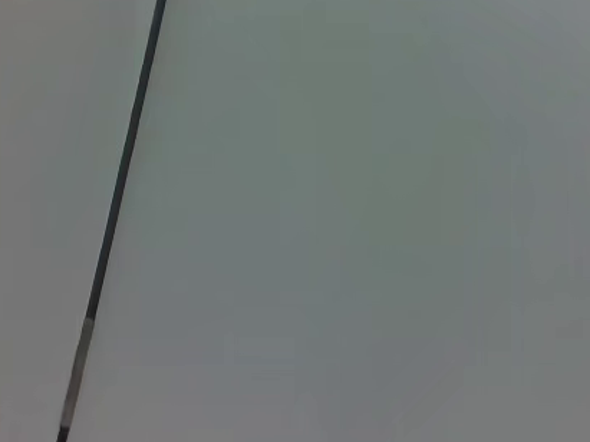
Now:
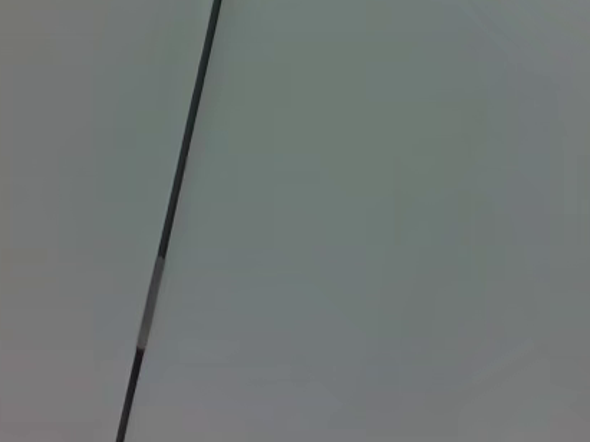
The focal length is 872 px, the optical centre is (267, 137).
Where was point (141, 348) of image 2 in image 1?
[65, 426]
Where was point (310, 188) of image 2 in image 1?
[255, 238]
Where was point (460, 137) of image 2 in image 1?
[417, 180]
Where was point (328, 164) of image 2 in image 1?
[274, 211]
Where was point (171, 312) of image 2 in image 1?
[99, 379]
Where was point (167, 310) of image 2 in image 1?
[94, 378]
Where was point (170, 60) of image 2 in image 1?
[99, 97]
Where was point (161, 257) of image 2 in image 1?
[88, 317]
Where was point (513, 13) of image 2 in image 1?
[472, 46]
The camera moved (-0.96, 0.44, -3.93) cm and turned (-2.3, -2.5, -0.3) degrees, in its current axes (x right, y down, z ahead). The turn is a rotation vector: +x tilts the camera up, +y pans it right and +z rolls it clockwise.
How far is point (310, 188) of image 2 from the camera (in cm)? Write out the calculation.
In image 1: (255, 238)
Lens distortion: small
Corrected for the turn = (255, 238) rotated by (2.3, 2.5, 0.3) degrees = (293, 203)
Shift in x = 293 - 310 = -17 px
Pixels from centre = 293 - 267 = 26 px
Depth = (focal length × move right - pixels from centre × move ahead) / shift = (872 × (-0.96) - 26 × (-3.93)) / (-17) = (-837.12 - (-102.18)) / (-17) = -734.94 / (-17) = 43.2 cm
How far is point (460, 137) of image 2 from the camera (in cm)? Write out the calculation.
In image 1: (417, 180)
Lens distortion: small
Corrected for the turn = (417, 180) rotated by (2.3, 2.5, 0.3) degrees = (456, 146)
Shift in y = 146 - 137 = 9 px, too small to triangulate
Estimated depth ≈ 44.1 cm
